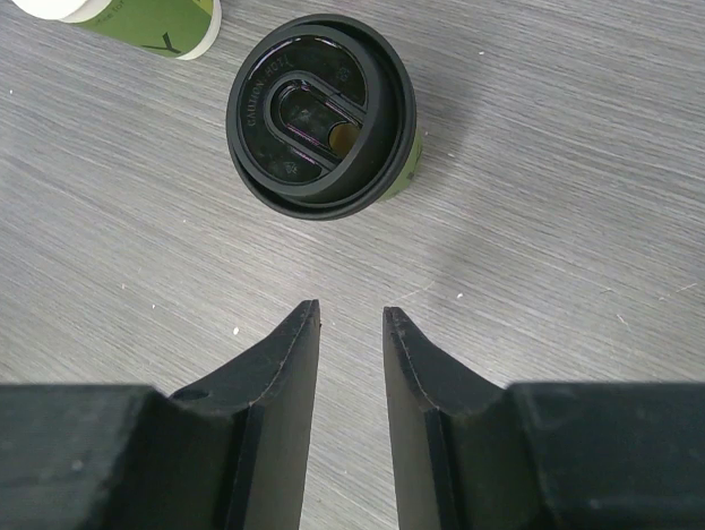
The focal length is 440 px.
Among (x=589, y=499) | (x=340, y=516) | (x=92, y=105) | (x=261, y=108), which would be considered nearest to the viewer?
(x=589, y=499)

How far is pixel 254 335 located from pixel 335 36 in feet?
0.76

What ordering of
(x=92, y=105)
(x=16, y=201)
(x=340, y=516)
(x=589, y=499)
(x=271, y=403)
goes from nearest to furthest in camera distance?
(x=589, y=499) → (x=271, y=403) → (x=340, y=516) → (x=92, y=105) → (x=16, y=201)

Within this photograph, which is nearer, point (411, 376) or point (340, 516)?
point (411, 376)

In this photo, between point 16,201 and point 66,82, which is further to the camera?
point 16,201

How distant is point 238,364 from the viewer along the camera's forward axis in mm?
92

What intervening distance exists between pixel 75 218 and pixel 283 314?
0.21 metres

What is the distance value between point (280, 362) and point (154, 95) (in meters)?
0.33

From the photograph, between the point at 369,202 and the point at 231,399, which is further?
the point at 369,202

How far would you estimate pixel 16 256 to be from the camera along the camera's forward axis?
416 millimetres

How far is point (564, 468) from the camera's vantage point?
0.03 meters

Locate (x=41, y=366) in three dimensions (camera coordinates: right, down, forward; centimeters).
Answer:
(-29.5, 9.6, 41.8)

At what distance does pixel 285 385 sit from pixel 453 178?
0.754 feet

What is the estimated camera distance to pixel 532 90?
264mm

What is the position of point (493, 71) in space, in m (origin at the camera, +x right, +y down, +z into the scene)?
(0.087, -0.119, 0.270)

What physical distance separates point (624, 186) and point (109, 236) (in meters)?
0.39

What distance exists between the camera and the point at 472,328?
0.947ft

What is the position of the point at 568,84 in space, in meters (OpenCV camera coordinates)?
(0.128, -0.107, 0.258)

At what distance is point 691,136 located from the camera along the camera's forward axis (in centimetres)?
24.1

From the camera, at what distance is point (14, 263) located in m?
0.42

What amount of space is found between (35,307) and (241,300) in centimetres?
22.4

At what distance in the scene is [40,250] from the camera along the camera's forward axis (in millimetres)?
406

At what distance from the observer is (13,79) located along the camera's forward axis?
0.40m
